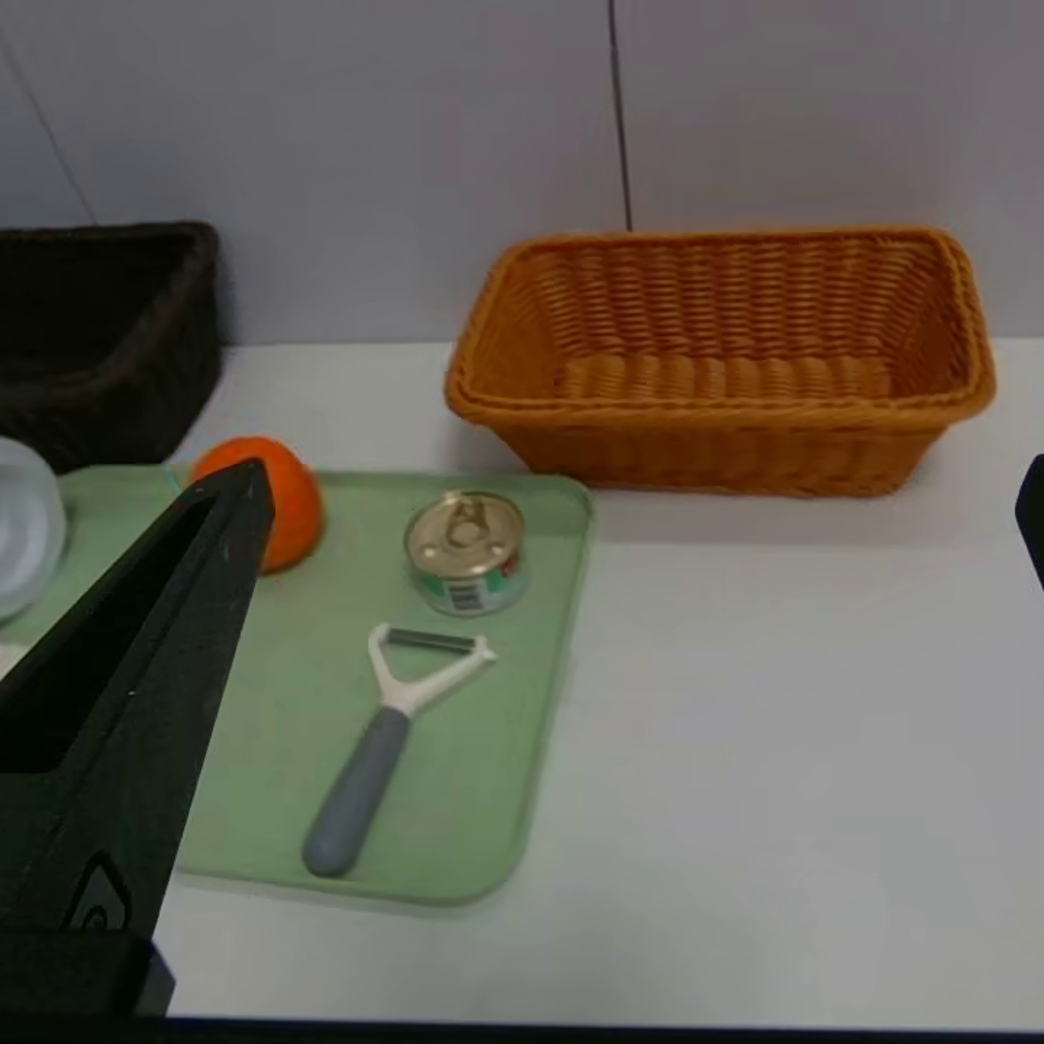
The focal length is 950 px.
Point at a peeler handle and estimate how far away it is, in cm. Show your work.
Location: (338, 831)
Edges: (320, 876), (390, 708)
Span in pixels = sqrt((390 - 320)^2 + (876 - 708)^2) = 182 px
Real span: about 8.6 cm
Distance from the camera = focal length * real span / span in pixels = 950 * 8.6 / 182 = 44.9 cm
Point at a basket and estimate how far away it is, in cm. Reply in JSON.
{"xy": [757, 360], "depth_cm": 65.6}
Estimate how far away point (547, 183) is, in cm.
61.6
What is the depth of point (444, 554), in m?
0.487
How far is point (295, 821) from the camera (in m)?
0.433
